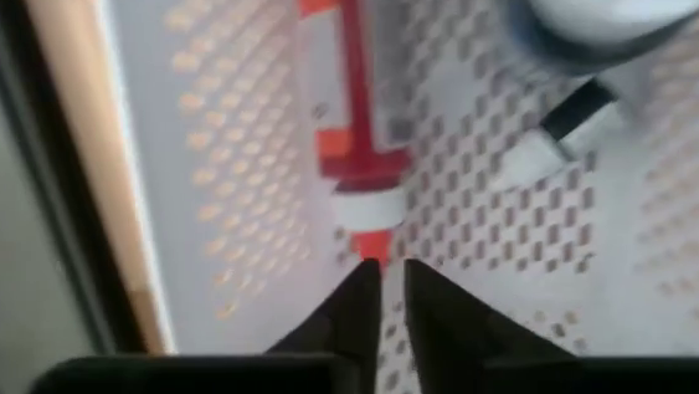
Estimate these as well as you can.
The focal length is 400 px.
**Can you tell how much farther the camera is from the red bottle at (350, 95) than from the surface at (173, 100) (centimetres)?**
3.0 centimetres.

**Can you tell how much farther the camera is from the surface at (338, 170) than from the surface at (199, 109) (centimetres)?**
2.8 centimetres.

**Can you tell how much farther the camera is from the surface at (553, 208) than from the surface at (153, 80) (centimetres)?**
5.0 centimetres.

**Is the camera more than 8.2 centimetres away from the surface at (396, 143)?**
Yes.

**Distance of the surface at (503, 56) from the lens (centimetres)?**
14.2 centimetres.

